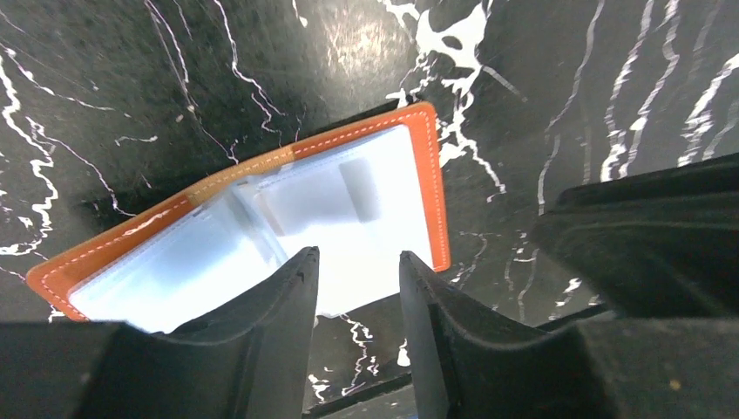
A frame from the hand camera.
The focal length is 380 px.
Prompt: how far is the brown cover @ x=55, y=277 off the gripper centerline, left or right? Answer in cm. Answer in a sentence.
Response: The off-center distance of the brown cover @ x=55, y=277 from the gripper centerline is 10.2 centimeters to the left.

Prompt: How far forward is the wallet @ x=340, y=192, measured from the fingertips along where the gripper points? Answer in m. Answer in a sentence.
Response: The axial distance from the jaws to the wallet @ x=340, y=192 is 0.023 meters.

